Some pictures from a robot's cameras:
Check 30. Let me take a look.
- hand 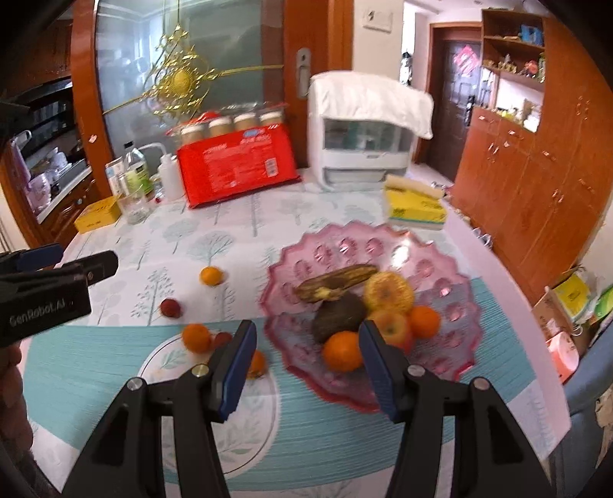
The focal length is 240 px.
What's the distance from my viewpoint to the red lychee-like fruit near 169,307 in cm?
The camera is 29.1 cm from the red lychee-like fruit near 169,307.
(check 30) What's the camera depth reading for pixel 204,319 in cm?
Roughly 30.8 cm.
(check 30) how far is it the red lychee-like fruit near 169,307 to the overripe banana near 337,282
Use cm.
It comes to 24.0 cm.
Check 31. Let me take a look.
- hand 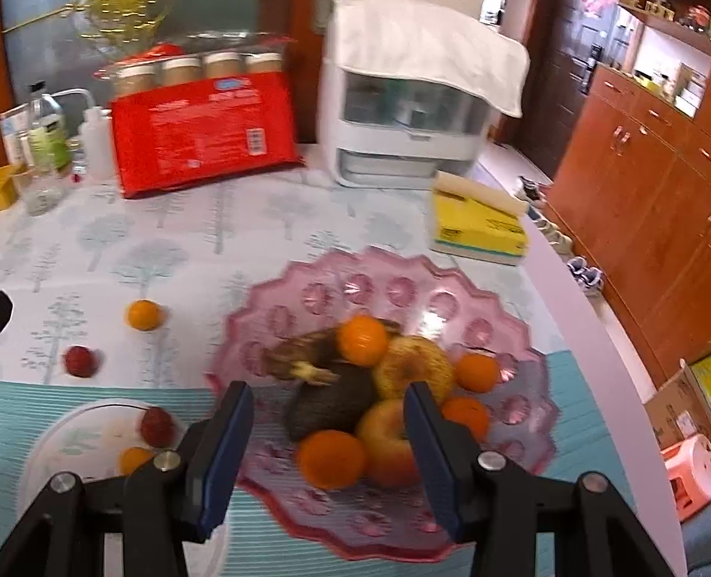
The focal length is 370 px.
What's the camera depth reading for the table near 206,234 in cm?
44.3 cm from the camera.
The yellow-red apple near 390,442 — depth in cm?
I'd say 23.7 cm.
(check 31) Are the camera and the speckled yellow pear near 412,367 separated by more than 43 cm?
no
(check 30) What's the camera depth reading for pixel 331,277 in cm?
Looks like 29.8 cm.
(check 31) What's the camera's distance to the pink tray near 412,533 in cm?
19.6 cm from the camera.
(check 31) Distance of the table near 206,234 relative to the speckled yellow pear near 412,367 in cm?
Close to 31.2 cm.
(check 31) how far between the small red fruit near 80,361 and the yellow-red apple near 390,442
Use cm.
Somewhere around 28.2 cm.
